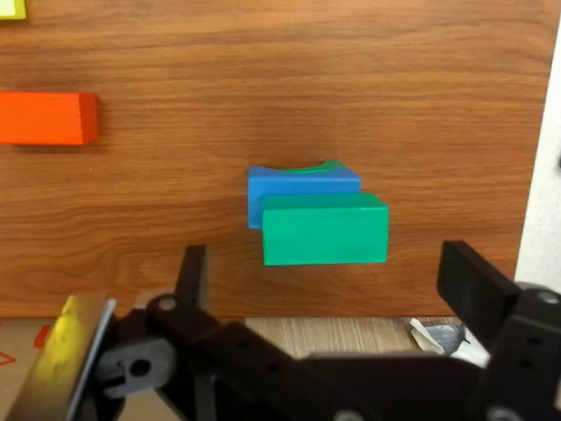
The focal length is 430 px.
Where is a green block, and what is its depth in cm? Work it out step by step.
Pixel: (324, 228)
Endpoints: (262, 230), (388, 227)
Size in pixels = √((388 - 262)² + (230 - 227)²) = 126 px
Physical size ≈ 6.1 cm
Depth = focal length × physical size / size in pixels = 430 × 6.1 / 126 = 20.8 cm
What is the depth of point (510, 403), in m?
0.071
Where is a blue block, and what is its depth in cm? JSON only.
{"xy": [326, 179], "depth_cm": 22.8}
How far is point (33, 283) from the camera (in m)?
0.318
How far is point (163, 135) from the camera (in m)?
0.284
